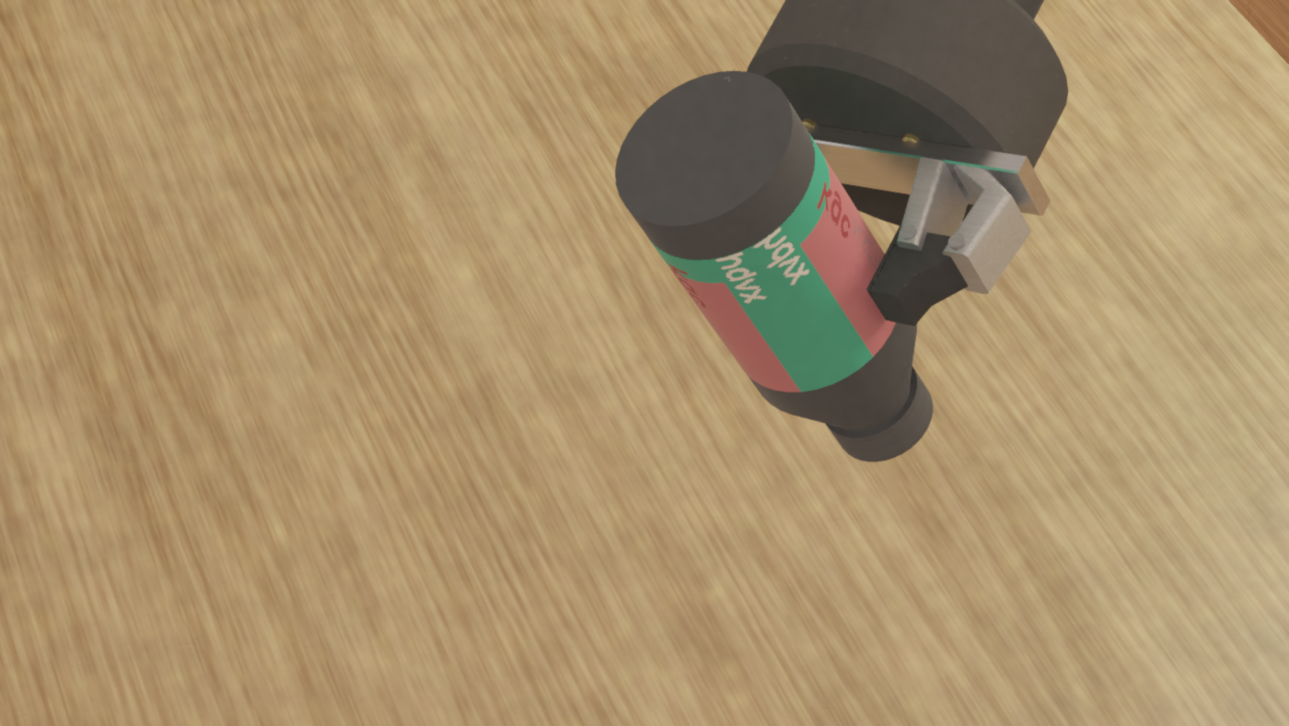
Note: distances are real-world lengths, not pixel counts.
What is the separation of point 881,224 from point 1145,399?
0.966 ft

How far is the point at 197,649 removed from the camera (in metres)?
2.063

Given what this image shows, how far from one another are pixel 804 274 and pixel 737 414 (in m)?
1.524

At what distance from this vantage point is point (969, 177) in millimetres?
776

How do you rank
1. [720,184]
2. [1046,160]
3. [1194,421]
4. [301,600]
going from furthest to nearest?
[1046,160] → [1194,421] → [301,600] → [720,184]

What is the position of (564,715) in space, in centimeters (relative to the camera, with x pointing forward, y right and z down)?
(202.7, -5.6, 24.6)

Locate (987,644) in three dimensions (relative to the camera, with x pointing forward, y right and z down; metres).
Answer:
(2.094, 0.248, 0.203)

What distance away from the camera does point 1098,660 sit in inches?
82.11

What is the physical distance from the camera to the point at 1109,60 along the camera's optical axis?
2.669m

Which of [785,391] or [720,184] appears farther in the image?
[785,391]

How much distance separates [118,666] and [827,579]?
518 millimetres

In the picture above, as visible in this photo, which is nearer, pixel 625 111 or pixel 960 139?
pixel 960 139

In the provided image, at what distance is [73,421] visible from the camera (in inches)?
88.27

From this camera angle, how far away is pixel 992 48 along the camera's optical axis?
2.563ft

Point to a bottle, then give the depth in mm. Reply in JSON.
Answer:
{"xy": [774, 258], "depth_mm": 745}

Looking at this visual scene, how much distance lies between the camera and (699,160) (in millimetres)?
743

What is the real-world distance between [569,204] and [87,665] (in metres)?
0.642

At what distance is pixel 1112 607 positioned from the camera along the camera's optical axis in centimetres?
212.7
